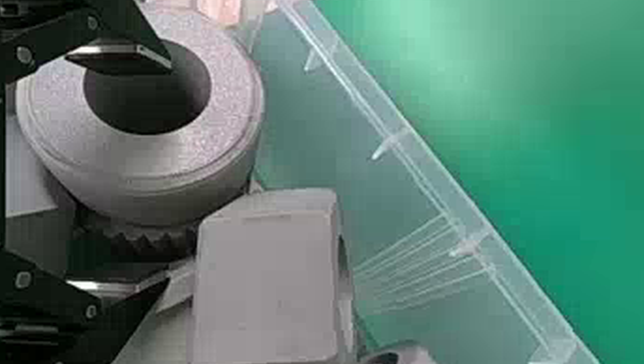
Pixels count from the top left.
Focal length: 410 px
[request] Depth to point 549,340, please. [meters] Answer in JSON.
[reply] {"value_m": 0.139}
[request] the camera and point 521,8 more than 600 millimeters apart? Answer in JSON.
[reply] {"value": false}
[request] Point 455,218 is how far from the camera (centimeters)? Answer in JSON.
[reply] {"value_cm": 14.8}
